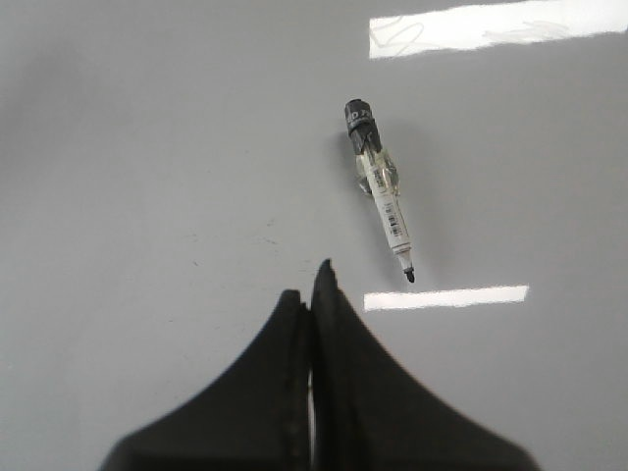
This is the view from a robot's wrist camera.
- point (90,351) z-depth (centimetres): 34.5
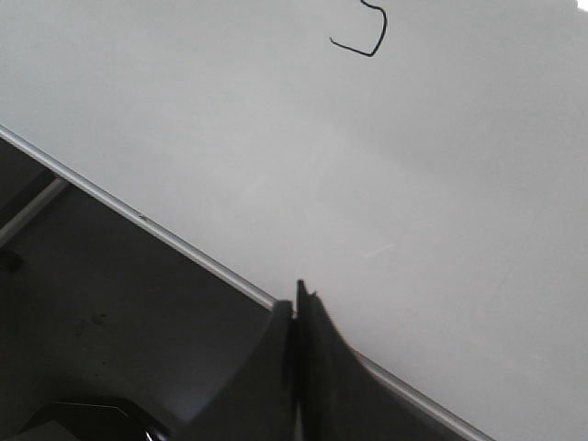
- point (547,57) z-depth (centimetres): 29.8
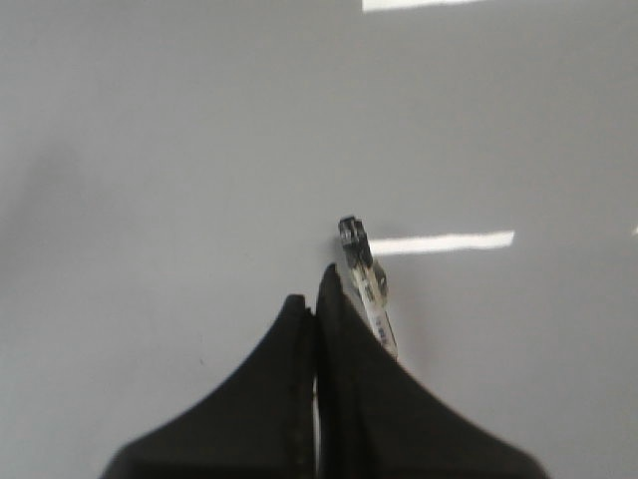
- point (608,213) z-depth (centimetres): 40.6
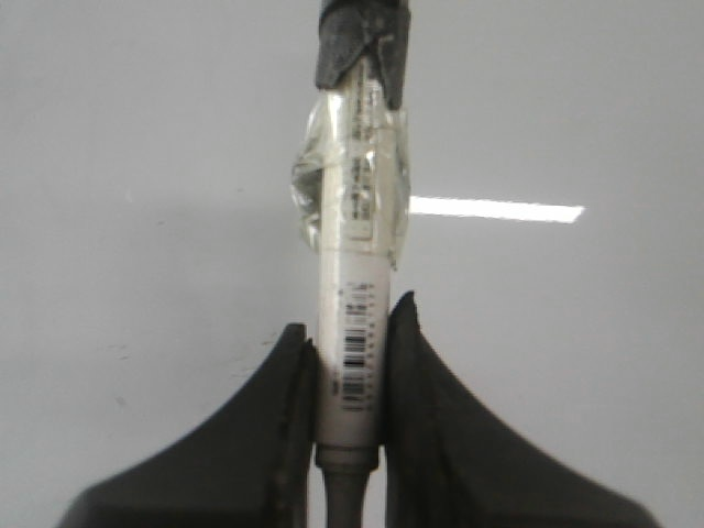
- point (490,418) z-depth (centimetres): 8.4
